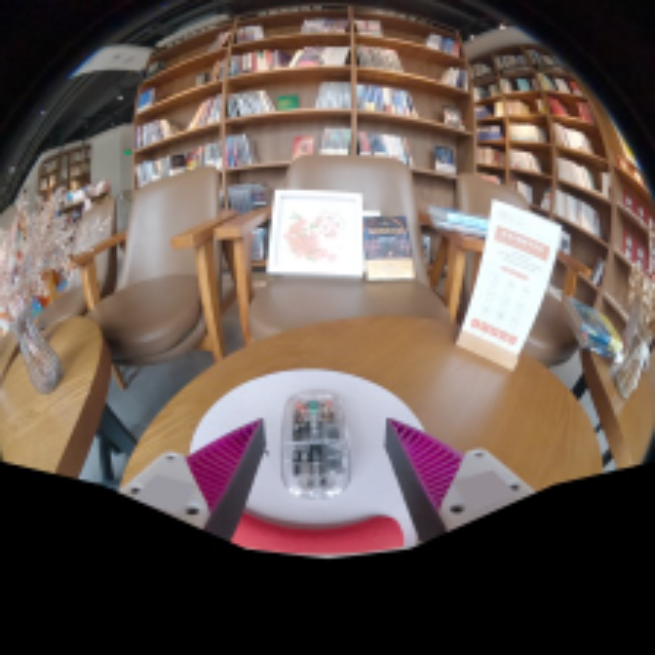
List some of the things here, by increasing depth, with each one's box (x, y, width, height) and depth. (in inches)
- white round mat: [190, 368, 234, 179], 7.3 in
- transparent plastic computer mouse: [281, 392, 70, 108], 8.2 in
- white sign with wooden base: [456, 202, 105, 166], 10.2 in
- brown leather chair: [240, 155, 210, 187], 25.2 in
- brown leather chair: [73, 167, 164, 199], 25.6 in
- dark blue book: [363, 216, 52, 65], 30.9 in
- white framed floral picture: [266, 190, 97, 88], 31.2 in
- dark blue book: [433, 146, 23, 27], 57.2 in

